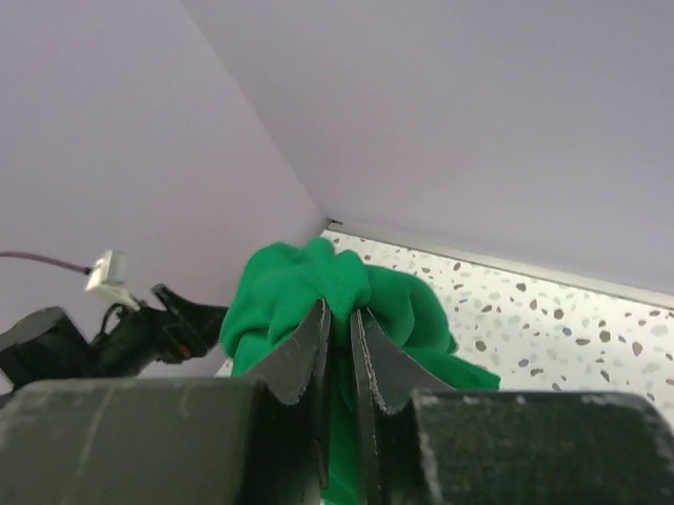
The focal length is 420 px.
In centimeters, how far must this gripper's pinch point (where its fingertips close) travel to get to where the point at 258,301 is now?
3.4

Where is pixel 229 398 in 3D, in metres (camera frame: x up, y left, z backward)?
(-0.013, 0.011, -0.038)

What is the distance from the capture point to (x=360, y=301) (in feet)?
0.458

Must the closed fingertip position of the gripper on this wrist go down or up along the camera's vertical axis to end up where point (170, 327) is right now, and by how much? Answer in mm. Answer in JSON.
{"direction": "down", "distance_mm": 62}

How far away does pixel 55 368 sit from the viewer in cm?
40.3

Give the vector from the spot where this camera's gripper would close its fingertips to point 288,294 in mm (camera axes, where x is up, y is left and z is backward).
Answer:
(5, 20, -4)

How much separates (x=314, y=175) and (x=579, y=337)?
616 mm

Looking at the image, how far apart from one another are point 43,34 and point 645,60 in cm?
76.8

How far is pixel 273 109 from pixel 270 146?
10.8 centimetres

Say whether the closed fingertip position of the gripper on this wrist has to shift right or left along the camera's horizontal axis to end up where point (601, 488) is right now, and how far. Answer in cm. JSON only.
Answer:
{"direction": "right", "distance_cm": 1.9}

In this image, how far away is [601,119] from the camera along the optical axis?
1.532 ft

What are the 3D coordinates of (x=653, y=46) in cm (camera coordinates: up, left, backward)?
(20.0, -29.0, -38.6)

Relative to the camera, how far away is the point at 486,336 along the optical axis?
68.3cm

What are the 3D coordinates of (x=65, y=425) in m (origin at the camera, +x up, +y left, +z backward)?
(-0.013, 0.022, -0.031)

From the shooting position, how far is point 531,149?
0.554 metres

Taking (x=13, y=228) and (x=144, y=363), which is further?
(x=13, y=228)

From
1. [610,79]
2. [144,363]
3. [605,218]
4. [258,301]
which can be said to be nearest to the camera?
[258,301]

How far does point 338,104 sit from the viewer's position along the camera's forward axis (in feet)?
2.310

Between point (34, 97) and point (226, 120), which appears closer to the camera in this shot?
point (34, 97)

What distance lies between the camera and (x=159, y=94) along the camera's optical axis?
0.730 meters

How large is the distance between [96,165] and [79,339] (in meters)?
0.378

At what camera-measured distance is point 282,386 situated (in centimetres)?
7.5

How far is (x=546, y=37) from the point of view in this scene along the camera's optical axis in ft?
1.420

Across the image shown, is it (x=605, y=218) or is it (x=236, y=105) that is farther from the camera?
(x=236, y=105)

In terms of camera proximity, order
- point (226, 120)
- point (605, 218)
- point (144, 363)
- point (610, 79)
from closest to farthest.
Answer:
point (610, 79), point (144, 363), point (605, 218), point (226, 120)

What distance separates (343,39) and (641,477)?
64.8cm

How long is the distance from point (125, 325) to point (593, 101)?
0.587 metres
